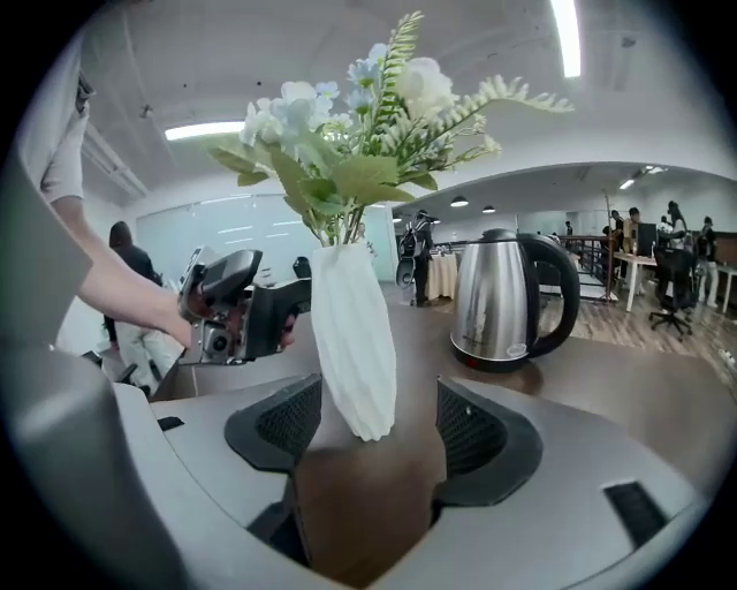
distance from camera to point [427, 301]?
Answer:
2.69m.
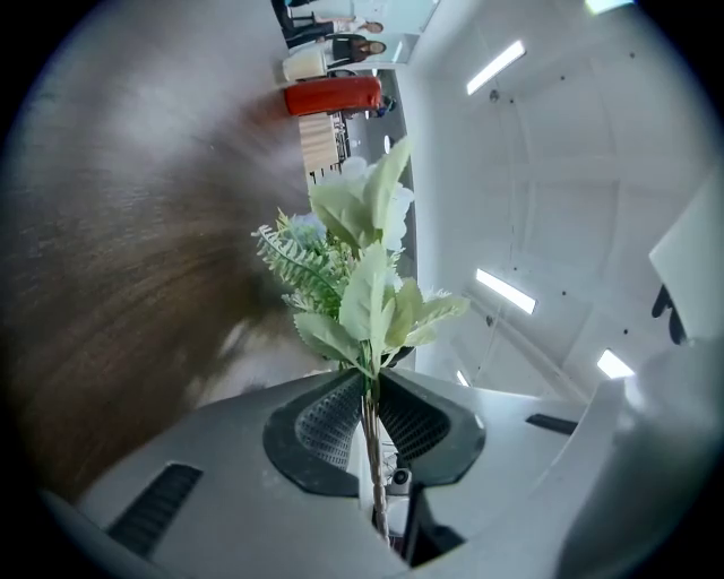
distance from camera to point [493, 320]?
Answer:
2.28m.
